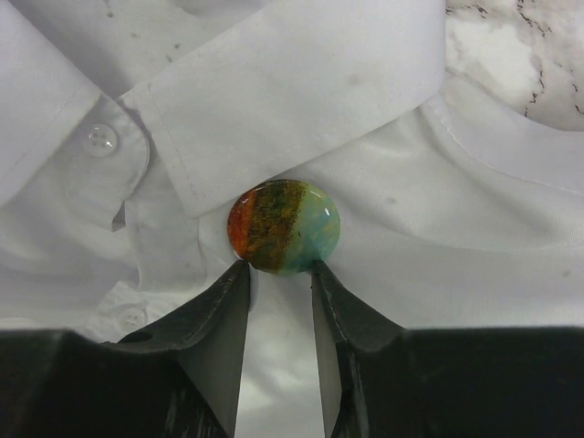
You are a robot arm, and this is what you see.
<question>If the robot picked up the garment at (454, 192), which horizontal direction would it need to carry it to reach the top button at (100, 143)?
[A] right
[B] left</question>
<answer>[B]</answer>
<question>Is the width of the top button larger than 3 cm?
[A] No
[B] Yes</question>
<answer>[A]</answer>
